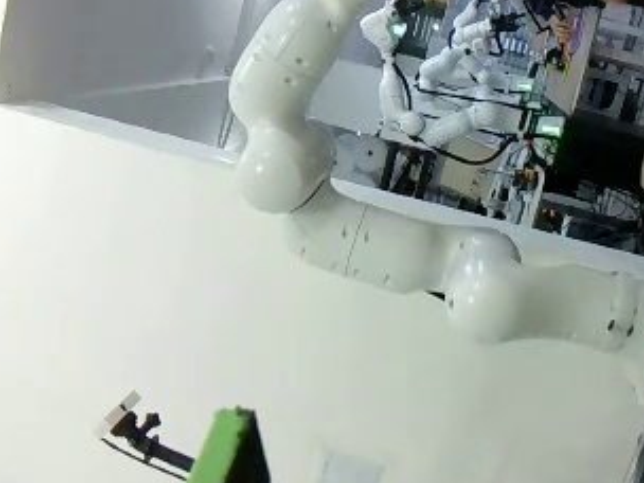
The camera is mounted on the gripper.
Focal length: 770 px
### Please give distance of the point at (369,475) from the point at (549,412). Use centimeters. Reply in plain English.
51 cm

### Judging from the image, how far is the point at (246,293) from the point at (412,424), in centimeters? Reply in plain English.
Somewhere around 55 cm.

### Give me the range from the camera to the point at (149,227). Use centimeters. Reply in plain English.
209 cm.

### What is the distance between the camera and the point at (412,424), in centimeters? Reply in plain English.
I'd say 194 cm.

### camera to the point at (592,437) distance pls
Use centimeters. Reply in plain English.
Around 182 cm.

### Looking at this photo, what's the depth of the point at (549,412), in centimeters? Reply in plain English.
Around 184 cm.

